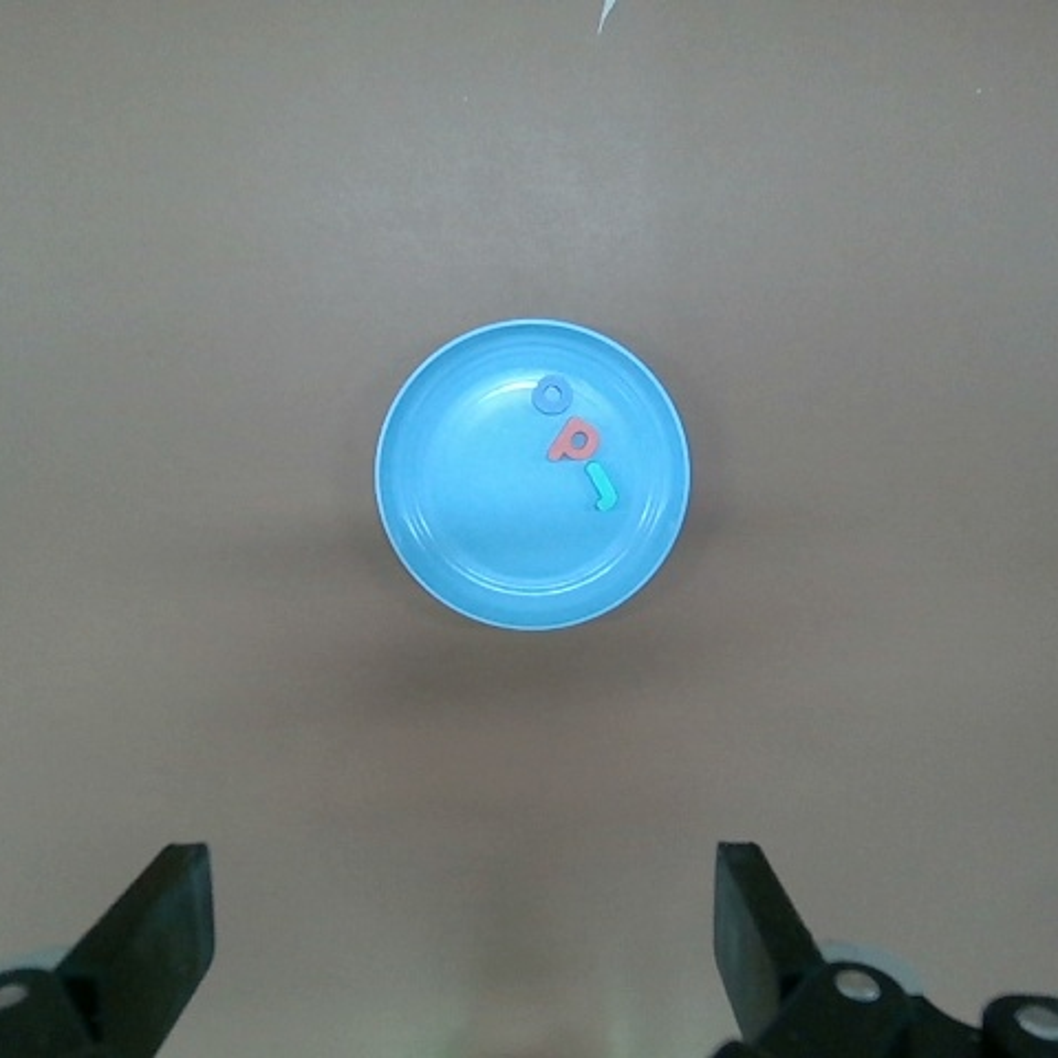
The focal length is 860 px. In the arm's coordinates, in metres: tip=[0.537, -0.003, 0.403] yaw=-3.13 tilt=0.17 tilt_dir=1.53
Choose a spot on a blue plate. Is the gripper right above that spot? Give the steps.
Blue plate: pixel (530, 450)
Going straight down, the gripper lands at: (508, 478)
Offset right in the image ≈ 0.014 m
Offset up in the image ≈ 0.018 m
Image right, in the arm's axes = (cos(yaw), sin(yaw)) = (cos(-3.13), sin(-3.13)) = (-1.000, -0.012)
Image up, in the arm's axes = (-sin(yaw), cos(yaw)) = (0.012, -1.000)
Move = offset right × image right + offset up × image up = 0.014 × (-1.000, -0.012) + 0.018 × (0.012, -1.000) = (-0.014, -0.018) m
Goal = tip + move = (0.537, -0.003) + (-0.014, -0.018) = (0.523, -0.021) m
Length of the move = √((-0.014)² + (-0.018)²) = 0.023 m
Lined up (within 0.02 m)? 0.023 ≥ 0.02, so no
